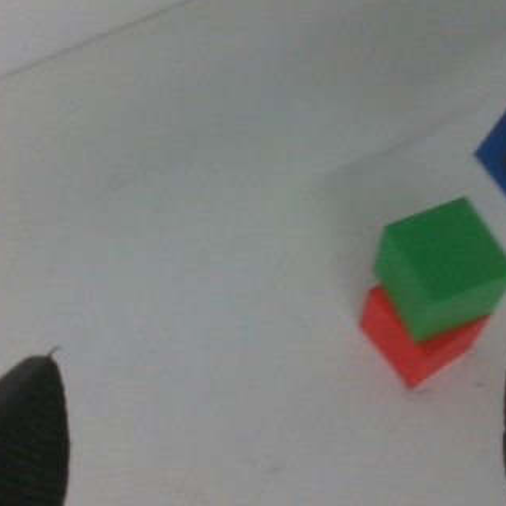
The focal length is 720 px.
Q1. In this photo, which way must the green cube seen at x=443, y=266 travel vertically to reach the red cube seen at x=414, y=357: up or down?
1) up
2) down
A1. 2

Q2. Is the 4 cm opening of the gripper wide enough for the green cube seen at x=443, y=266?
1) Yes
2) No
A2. 2

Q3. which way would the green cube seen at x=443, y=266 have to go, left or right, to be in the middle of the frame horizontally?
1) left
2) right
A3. 1

